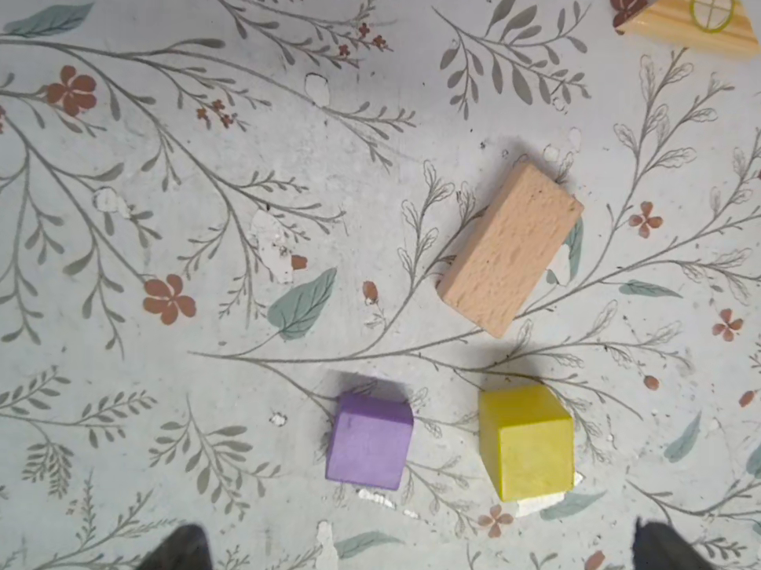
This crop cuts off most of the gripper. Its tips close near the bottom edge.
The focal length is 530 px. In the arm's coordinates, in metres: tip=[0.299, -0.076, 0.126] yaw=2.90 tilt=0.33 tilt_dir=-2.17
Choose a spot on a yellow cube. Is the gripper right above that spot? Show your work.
Yellow cube: at (522, 417)
Spot straight below the gripper: (387, 335)
Gap right in the picture ~ 0.051 m
Gap up in the picture ~ -0.026 m
Picture right, in the arm's axes = (cos(yaw), sin(yaw)) = (cos(2.90), sin(2.90)) = (-0.971, 0.239)
Picture up, in the arm's axes = (-sin(yaw), cos(yaw)) = (-0.239, -0.971)
Move = gap right * picture right + gap up * picture up = 0.051 * (-0.971, 0.239) + (-0.026) * (-0.239, -0.971) = (-0.043, 0.037) m
Goal = tip + move = (0.299, -0.076) + (-0.043, 0.037) = (0.256, -0.039) m
Length of the move = sqrt((-0.043)**2 + 0.037**2) = 0.057 m
Lined up (within 0.02 m)? 0.057 >= 0.02, so no
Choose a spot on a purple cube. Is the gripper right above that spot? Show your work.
Purple cube: at (371, 436)
Spot straight below the gripper: (387, 335)
Gap right in the picture ~ -0.007 m
Gap up in the picture ~ -0.034 m
Picture right, in the arm's axes = (cos(yaw), sin(yaw)) = (cos(2.90), sin(2.90)) = (-0.971, 0.239)
Picture up, in the arm's axes = (-sin(yaw), cos(yaw)) = (-0.239, -0.971)
Move = gap right * picture right + gap up * picture up = -0.007 * (-0.971, 0.239) + (-0.034) * (-0.239, -0.971) = (0.015, 0.031) m
Goal = tip + move = (0.299, -0.076) + (0.015, 0.031) = (0.314, -0.045) m
Length of the move = sqrt(0.015**2 + 0.031**2) = 0.034 m
Lined up (within 0.02 m)? 0.034 >= 0.02, so no
